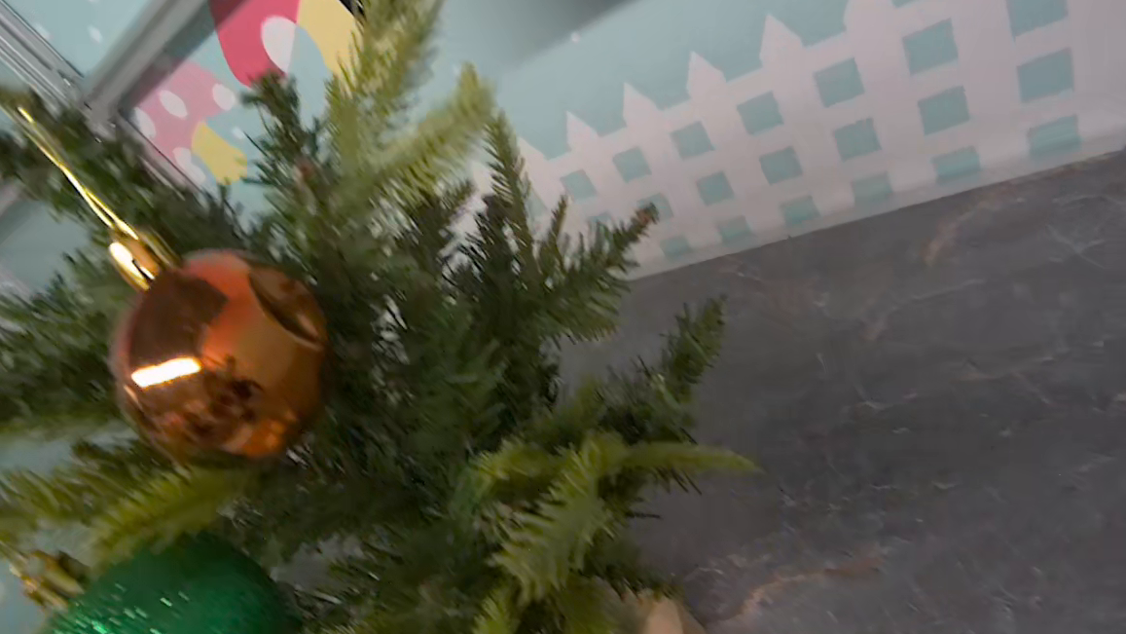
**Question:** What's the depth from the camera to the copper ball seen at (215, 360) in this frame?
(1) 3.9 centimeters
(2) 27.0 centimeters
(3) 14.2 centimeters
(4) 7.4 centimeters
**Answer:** (3) 14.2 centimeters

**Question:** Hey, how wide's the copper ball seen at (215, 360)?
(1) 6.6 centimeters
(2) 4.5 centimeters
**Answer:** (2) 4.5 centimeters

